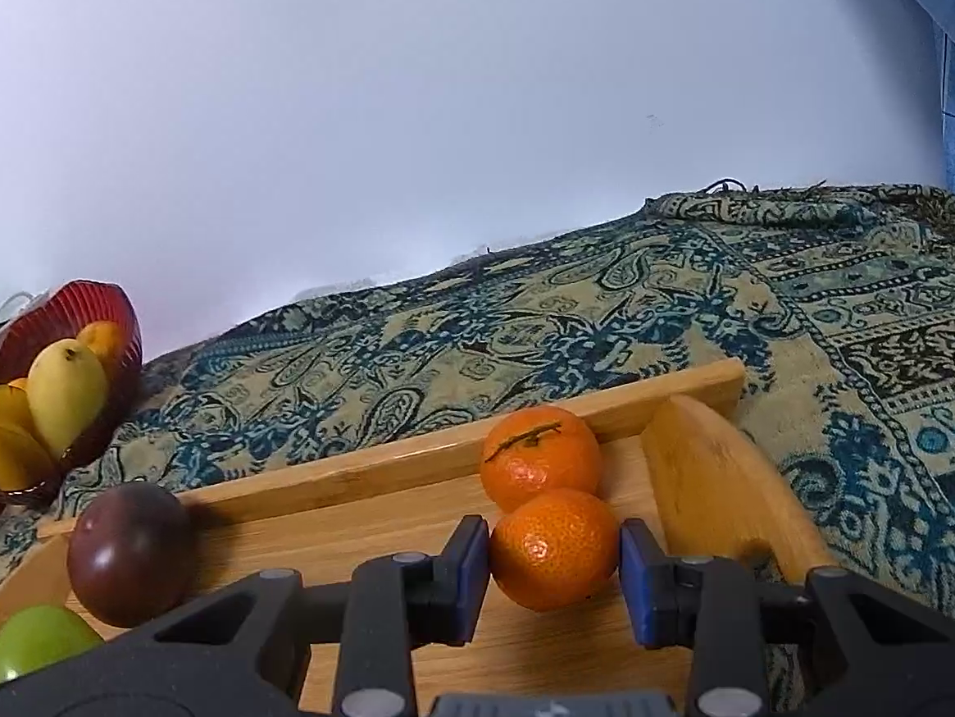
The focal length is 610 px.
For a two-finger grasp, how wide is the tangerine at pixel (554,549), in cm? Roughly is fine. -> 3
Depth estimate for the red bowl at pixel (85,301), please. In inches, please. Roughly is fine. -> 17
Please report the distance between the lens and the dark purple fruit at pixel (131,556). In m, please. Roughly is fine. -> 0.19
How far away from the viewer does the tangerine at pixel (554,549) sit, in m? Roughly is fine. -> 0.13
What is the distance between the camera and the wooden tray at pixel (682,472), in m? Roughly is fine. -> 0.19
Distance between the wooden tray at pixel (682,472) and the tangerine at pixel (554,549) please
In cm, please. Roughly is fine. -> 7
